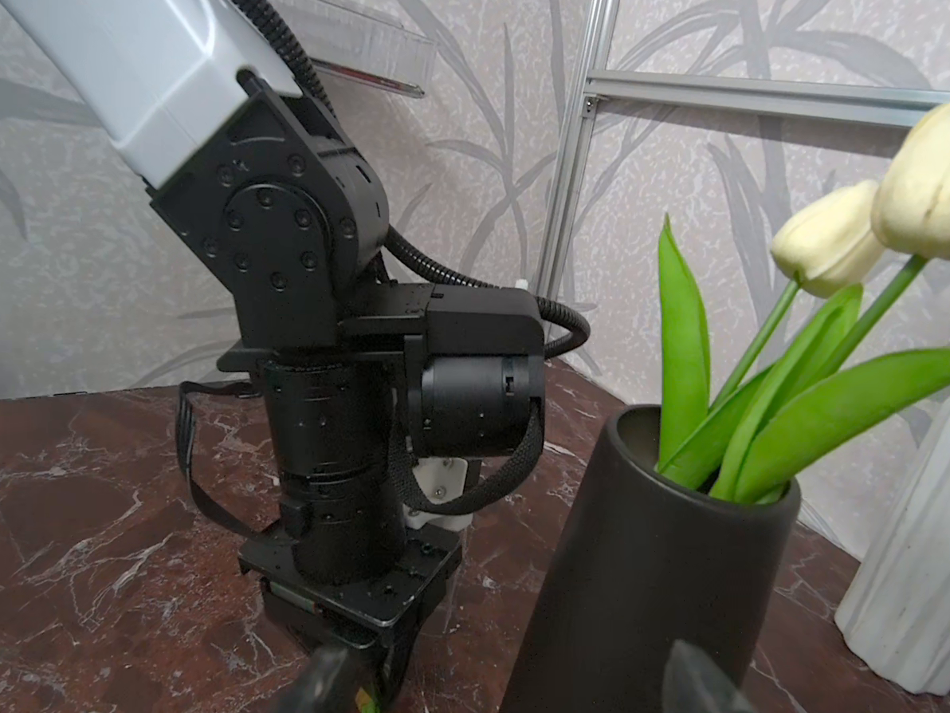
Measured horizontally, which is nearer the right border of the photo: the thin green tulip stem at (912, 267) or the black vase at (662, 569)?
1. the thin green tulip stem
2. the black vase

1

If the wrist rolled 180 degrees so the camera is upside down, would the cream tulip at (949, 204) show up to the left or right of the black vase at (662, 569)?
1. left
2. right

1

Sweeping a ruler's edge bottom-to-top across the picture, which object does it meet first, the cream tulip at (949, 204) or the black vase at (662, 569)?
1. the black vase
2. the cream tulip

1

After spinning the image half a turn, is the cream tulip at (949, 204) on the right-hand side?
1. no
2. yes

1

